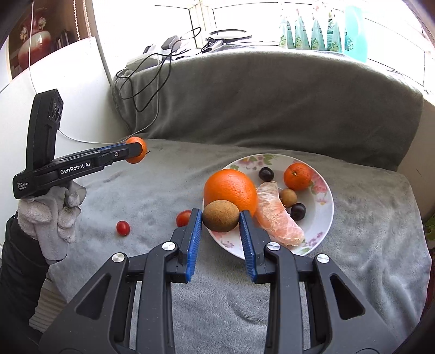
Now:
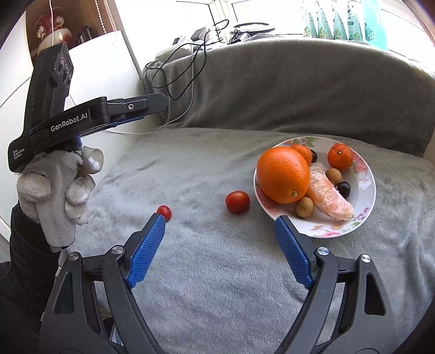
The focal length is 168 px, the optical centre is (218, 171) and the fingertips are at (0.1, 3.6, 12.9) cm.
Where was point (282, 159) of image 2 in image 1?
[225, 186]
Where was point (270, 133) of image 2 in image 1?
[230, 148]
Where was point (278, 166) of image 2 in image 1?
[221, 193]
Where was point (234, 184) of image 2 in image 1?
[188, 202]
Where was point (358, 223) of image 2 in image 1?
[308, 249]
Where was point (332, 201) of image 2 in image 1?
[280, 226]
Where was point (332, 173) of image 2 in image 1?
[286, 194]
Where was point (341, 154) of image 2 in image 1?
[297, 175]
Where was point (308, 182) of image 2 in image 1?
[255, 207]
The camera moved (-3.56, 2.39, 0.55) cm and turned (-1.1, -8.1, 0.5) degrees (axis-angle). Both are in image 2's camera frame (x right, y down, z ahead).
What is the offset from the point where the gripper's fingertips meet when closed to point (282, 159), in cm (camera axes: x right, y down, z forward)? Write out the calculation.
Match in image 1: (225, 186)
Lens distortion: too large to triangulate
Estimated depth ≈ 17.0 cm
Right of the camera ≈ 6.9 cm
Down from the camera ≈ -1.3 cm
From the fingertips = (right, down, depth) - fingertips = (6.9, -1.3, 17.0) - (0.1, 3.6, 12.9) = (6.8, -4.9, 4.1) cm
Between the fingers? no
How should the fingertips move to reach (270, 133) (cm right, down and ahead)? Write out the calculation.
Match in image 1: (230, 148)
Lens distortion: too large to triangulate
Estimated depth ≈ 33.1 cm
Right of the camera ≈ 10.8 cm
Down from the camera ≈ -8.0 cm
From the fingertips = (right, down, depth) - fingertips = (10.8, -8.0, 33.1) - (0.1, 3.6, 12.9) = (10.7, -11.6, 20.2) cm
Between the fingers? no
